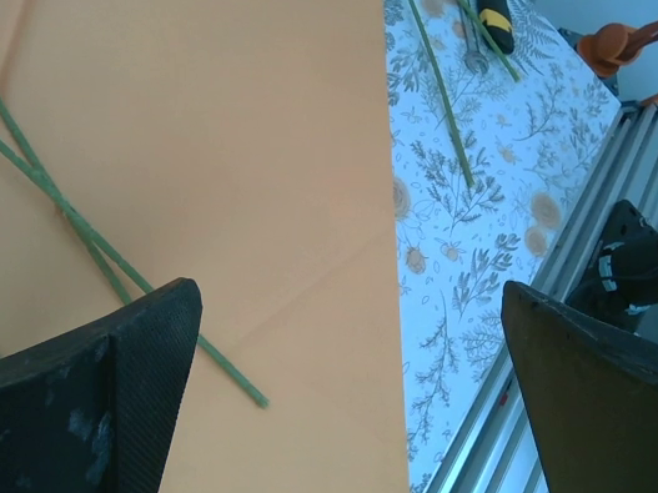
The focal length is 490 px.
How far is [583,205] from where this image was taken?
502mm

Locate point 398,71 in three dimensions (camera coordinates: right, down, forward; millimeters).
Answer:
(65, -161, 443)

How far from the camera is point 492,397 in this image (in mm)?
376

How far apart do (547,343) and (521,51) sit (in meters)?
0.520

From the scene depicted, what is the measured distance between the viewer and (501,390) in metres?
0.382

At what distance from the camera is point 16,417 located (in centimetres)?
7.1

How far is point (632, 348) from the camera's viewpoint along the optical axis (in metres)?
0.088

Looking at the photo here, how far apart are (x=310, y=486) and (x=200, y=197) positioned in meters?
0.193

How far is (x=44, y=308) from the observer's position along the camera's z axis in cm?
26.8

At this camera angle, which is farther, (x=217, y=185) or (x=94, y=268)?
(x=217, y=185)

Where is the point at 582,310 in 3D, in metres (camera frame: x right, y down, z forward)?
(0.230, 0.058, 0.436)

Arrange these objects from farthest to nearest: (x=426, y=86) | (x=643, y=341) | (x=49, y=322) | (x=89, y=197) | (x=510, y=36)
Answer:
(x=510, y=36) → (x=426, y=86) → (x=89, y=197) → (x=49, y=322) → (x=643, y=341)

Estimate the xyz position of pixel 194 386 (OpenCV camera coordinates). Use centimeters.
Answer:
(-7.8, 8.1, 28.8)

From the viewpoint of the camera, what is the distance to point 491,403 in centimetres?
37.4

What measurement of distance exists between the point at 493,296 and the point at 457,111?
180 mm

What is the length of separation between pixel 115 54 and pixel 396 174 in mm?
225

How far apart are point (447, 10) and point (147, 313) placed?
1.639 feet

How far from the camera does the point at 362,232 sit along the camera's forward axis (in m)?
0.371

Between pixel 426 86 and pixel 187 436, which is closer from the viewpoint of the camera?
pixel 187 436

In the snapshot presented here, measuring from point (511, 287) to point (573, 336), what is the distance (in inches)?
1.62

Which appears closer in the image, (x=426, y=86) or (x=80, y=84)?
(x=80, y=84)

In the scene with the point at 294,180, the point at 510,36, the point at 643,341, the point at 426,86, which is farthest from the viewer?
the point at 510,36

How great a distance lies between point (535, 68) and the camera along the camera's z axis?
54.1 cm
